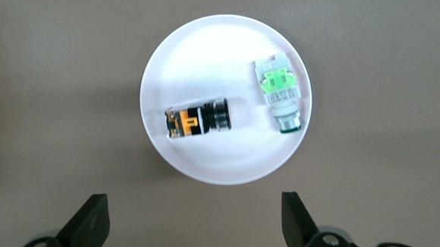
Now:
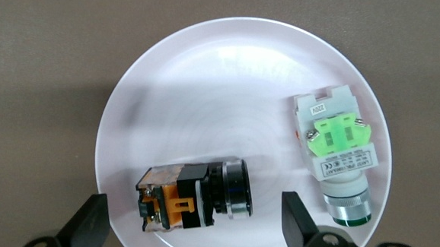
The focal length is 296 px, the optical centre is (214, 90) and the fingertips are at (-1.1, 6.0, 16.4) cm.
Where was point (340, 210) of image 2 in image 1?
[281, 124]
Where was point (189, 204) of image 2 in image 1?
[194, 121]
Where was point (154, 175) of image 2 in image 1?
[174, 108]
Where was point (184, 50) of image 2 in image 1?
[188, 36]
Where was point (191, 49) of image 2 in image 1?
[192, 35]
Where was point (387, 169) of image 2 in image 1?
[309, 101]
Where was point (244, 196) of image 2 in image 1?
[225, 117]
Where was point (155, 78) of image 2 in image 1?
[172, 54]
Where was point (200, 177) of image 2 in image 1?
[200, 106]
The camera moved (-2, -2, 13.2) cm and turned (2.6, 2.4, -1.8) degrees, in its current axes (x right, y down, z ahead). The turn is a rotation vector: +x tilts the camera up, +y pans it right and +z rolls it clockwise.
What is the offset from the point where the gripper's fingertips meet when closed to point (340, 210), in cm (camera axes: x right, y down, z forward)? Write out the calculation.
In image 1: (281, 124)
Lens distortion: small
Without the rotation = (281, 124) rotated by (-2.6, -2.4, 1.8) degrees = (267, 139)
Parallax in x = 267 - 340 = -73 px
Pixels from centre = 267 - 214 = 53 px
Depth = (focal length * move right - pixels from centre * move ahead) / parallax = (296 * (-2) - 53 * 13.2) / (-73) = (-592 - 699.6) / (-73) = -1291.6 / (-73) = 17.7 cm
Right of the camera: about 7.7 cm
Down from the camera: about 7.3 cm
From the fingertips = (right, down, depth) - fingertips = (7.7, 7.3, 17.7) - (-1.1, 6.0, 16.4) = (8.8, 1.3, 1.3) cm
Between the fingers? no
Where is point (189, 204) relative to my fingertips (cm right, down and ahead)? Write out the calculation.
In image 1: (194, 121)
Lens distortion: small
Without the rotation = (194, 121) rotated by (-2.6, -2.4, 1.8) degrees = (180, 134)
Parallax in y = 134 - 204 = -70 px
Pixels from centre = 134 - 90 = 44 px
Depth = (focal length * move down - pixels from centre * move ahead) / parallax = (296 * (-2) - 44 * 13.2) / (-70) = (-592 - 580.8) / (-70) = -1172.8 / (-70) = 16.8 cm
Right of the camera = (x - centre x) * depth / focal length = (189 - 214) * 16.8 / 296 = -1.4 cm
Down from the camera = (y - centre y) * depth / focal length = (204 - 90) * 16.8 / 296 = 6.5 cm
From the fingertips = (right, down, depth) - fingertips = (-1.4, 6.5, 16.8) - (-1.1, 6.0, 16.4) = (-0.3, 0.5, 0.4) cm
Between the fingers? yes
